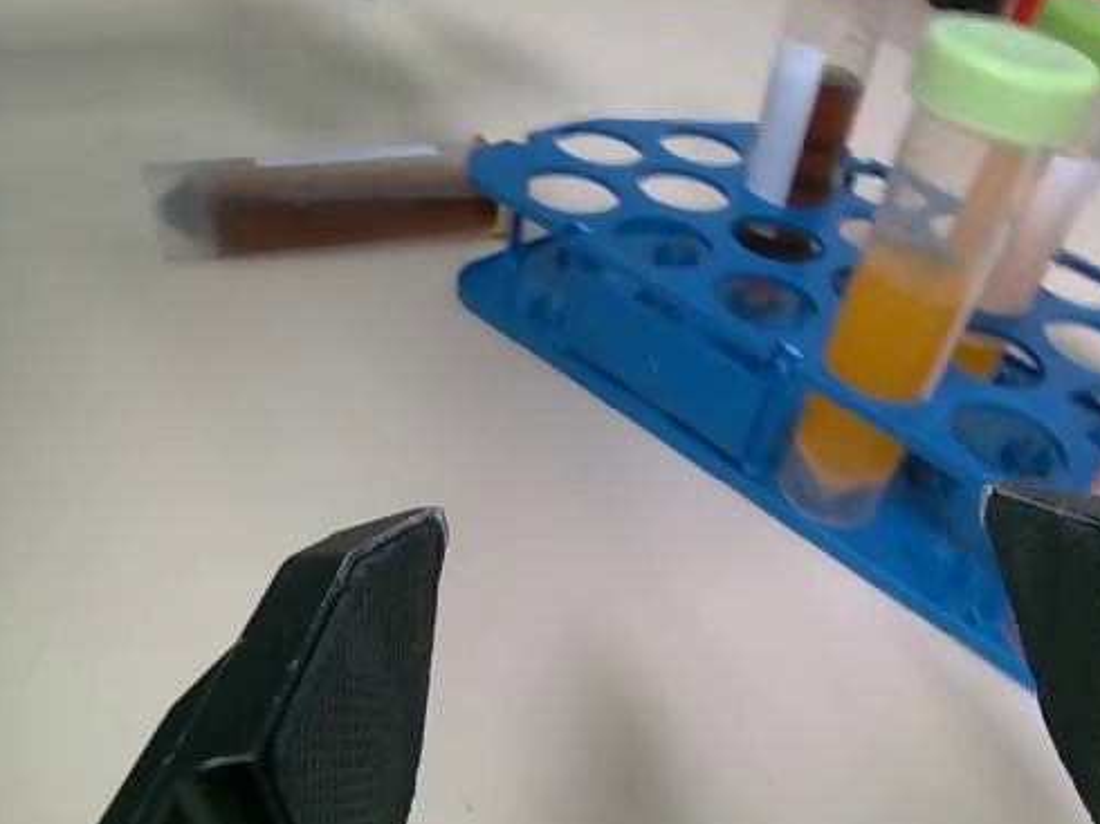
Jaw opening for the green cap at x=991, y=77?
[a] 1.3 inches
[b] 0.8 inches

[a] 1.3 inches

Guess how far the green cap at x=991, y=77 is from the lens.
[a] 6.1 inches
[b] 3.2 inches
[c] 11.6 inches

[a] 6.1 inches

